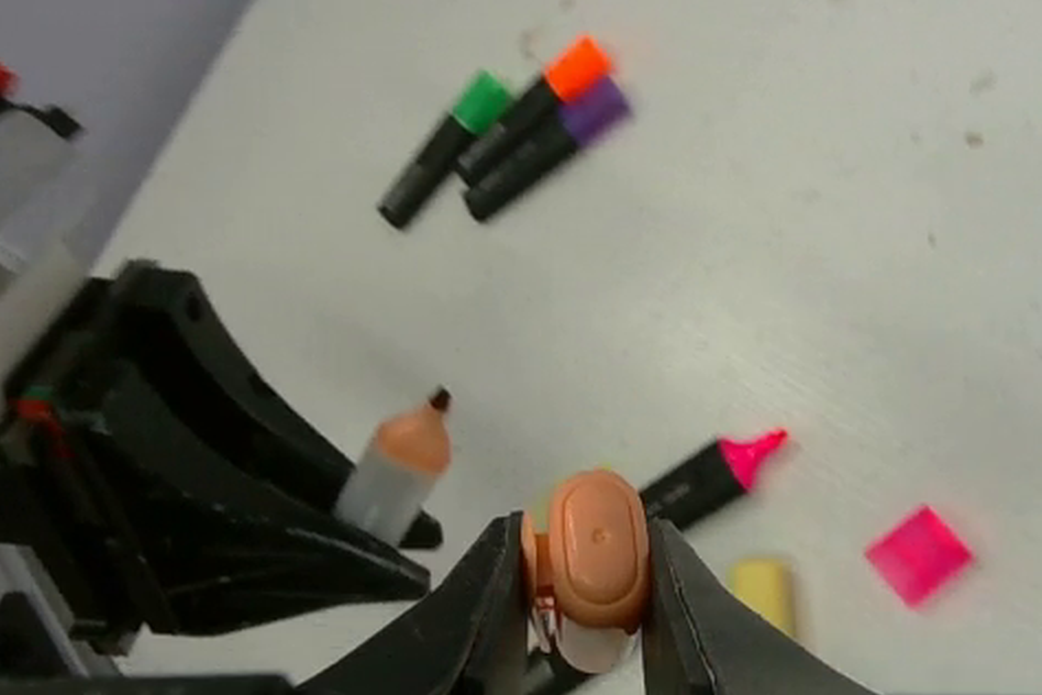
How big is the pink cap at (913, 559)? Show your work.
Real span ≈ 3.0 cm
Endpoints: (886, 582), (950, 531)
Span in the image = √((950 − 886)² + (582 − 531)²) = 82 px
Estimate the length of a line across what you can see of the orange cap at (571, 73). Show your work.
Real span ≈ 3.4 cm
Endpoints: (552, 89), (602, 49)
Span in the image = √((602 − 552)² + (89 − 49)²) = 64 px
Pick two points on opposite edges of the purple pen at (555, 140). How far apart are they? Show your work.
Real span ≈ 10.4 cm
Endpoints: (469, 208), (620, 91)
Span in the image = √((620 − 469)² + (208 − 91)²) = 191 px
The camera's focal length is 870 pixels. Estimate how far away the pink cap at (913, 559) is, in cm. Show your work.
Distance from the camera = focal length × real span / span in the image = 870 × 3.0 / 82 = 31.8 cm
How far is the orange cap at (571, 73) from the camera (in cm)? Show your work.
Distance from the camera = focal length × real span / span in the image = 870 × 3.4 / 64 = 46.2 cm
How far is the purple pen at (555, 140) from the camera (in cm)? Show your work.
Distance from the camera = focal length × real span / span in the image = 870 × 10.4 / 191 = 47.4 cm
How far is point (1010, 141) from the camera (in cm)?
35.6
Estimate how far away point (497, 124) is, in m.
0.48
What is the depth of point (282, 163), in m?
0.60
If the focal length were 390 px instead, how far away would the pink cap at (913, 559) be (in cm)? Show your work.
Distance from the camera = focal length × real span / span in the image = 390 × 3.0 / 82 = 14.3 cm
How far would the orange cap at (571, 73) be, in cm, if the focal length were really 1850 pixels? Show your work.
Distance from the camera = focal length × real span / span in the image = 1850 × 3.4 / 64 = 98.3 cm
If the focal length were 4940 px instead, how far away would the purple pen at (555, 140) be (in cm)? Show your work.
Distance from the camera = focal length × real span / span in the image = 4940 × 10.4 / 191 = 269.0 cm
